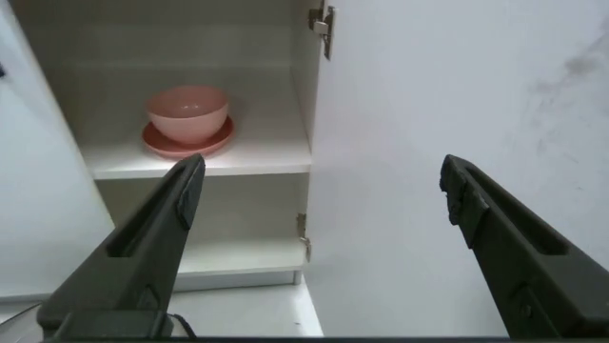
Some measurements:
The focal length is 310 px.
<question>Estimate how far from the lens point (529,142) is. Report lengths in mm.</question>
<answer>148 millimeters, roughly.</answer>
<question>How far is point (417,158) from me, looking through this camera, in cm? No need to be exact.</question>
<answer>23 centimeters or so.</answer>
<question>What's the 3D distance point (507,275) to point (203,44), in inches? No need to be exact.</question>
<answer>It comes to 35 inches.</answer>
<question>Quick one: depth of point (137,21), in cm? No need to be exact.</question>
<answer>Estimated at 75 centimeters.</answer>
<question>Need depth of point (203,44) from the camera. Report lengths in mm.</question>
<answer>Looks like 813 millimeters.</answer>
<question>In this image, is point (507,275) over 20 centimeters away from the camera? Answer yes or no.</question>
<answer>no</answer>
